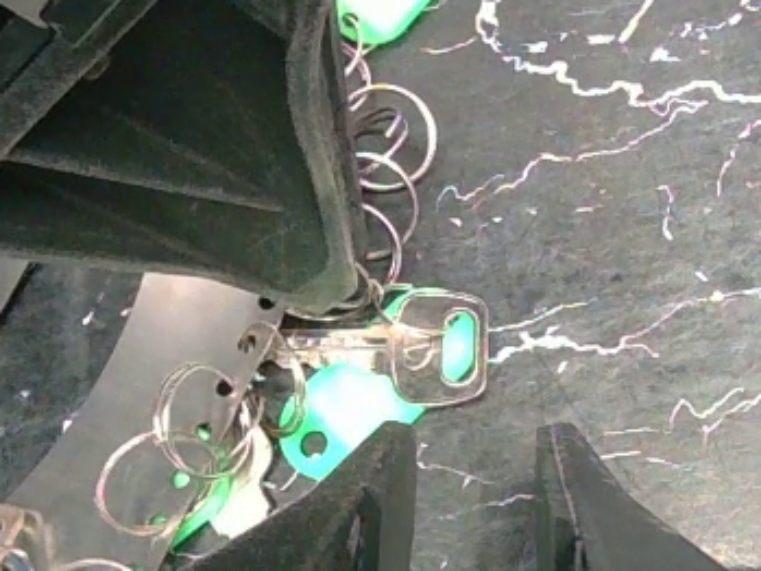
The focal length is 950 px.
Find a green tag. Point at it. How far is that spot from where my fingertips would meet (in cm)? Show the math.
Where the fingertips would meet: pixel (468, 442), depth ≈ 14.9 cm
Green tag: pixel (352, 402), depth ≈ 19.9 cm
Ahead = object depth − fingertip depth = 19.9 − 14.9 = 5.0 cm
Right of the fingertips ≈ -2.7 cm
Down from the fingertips ≈ -0.2 cm
Straight-line distance = √(ahead² + right² + down²) = √(5.0² + (-2.7)² + (-0.2)²) = 5.7 cm
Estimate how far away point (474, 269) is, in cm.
20.7
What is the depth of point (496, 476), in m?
0.191
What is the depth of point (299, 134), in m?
0.139
